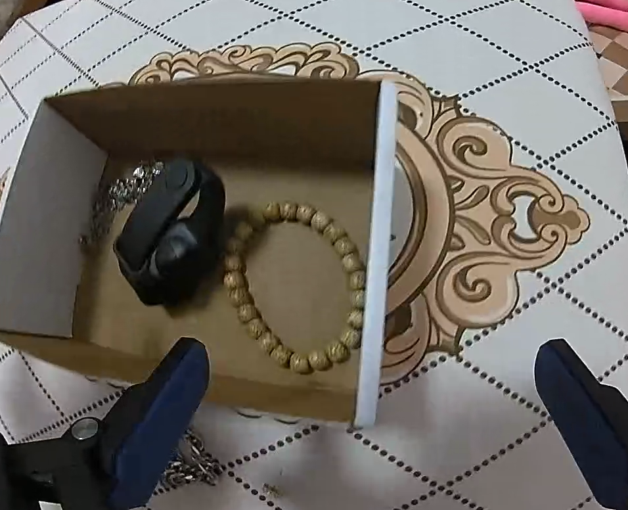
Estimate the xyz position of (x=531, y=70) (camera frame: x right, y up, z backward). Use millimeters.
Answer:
(131, 113, -203)

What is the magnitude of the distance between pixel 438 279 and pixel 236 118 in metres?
0.120

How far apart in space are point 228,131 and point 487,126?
0.137 metres

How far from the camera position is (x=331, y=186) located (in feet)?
0.659

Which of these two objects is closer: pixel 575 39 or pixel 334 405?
pixel 334 405

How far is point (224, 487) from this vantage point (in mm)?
179

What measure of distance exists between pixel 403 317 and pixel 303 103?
106mm

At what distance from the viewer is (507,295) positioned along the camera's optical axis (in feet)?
0.587

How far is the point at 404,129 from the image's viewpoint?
0.205 metres

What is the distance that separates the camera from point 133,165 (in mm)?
221

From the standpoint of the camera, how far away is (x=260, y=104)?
16.0 cm

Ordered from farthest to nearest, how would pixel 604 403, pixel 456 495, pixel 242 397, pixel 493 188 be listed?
pixel 493 188
pixel 456 495
pixel 242 397
pixel 604 403

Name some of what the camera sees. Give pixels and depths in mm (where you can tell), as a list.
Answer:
- wooden bead bracelet (294,284)
- open cardboard box (44,190): 177 mm
- black smart band (175,235)
- silver chain (129,186)

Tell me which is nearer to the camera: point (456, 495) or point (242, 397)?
point (242, 397)

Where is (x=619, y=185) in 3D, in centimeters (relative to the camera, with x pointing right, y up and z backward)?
(17.2, 3.8, -18.0)

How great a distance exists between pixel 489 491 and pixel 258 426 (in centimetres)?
11.7

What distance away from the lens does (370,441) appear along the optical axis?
0.573 feet

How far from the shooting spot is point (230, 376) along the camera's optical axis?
18.8 cm
